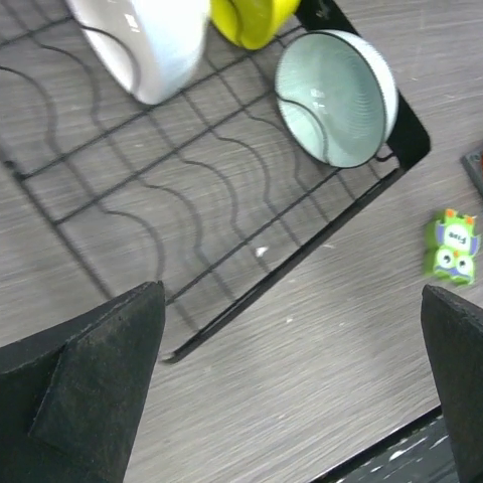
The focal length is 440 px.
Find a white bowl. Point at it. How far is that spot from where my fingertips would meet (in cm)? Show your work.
Where the fingertips would meet: pixel (291, 296), depth ≈ 14.9 cm
White bowl: pixel (335, 86), depth ≈ 36.4 cm
Forward = object depth - fingertip depth = 36.4 - 14.9 = 21.5 cm
Right of the fingertips ≈ 3.3 cm
Down from the fingertips ≈ -15.1 cm
Straight-line distance = √(forward² + right² + down²) = √(21.5² + 3.3² + (-15.1)²) = 26.5 cm
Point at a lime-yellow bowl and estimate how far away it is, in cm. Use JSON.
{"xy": [250, 20], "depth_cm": 36.3}
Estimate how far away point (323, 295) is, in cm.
38.7
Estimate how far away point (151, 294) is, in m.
0.137
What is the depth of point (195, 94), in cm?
37.0
